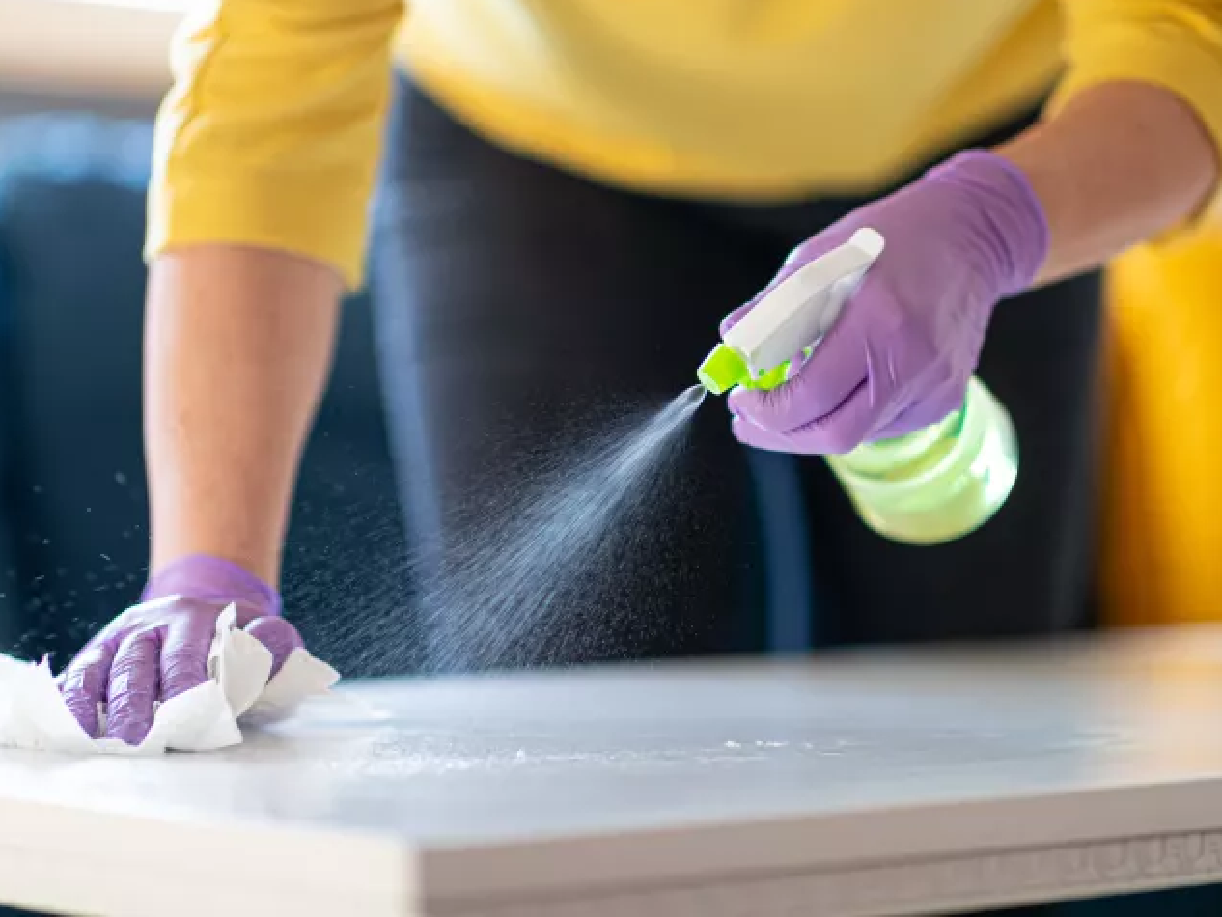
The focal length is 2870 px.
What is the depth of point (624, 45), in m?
1.504
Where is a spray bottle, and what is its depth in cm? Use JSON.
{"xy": [896, 468], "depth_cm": 135.4}
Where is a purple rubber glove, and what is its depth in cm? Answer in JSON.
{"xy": [904, 309], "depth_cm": 120.0}
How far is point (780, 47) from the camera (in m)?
1.477
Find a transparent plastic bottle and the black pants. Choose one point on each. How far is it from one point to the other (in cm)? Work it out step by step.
Transparent plastic bottle: at (935, 473), depth ≈ 134.3 cm
Black pants: at (638, 336), depth ≈ 155.3 cm
Offset across the image ≈ 15.2 cm
Depth offset = 155.3 - 134.3 = 21.0 cm
Straight-line distance = √(offset across the image² + depth offset²) = √(15.2² + 21.0²) = 25.9 cm
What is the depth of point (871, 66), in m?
1.498
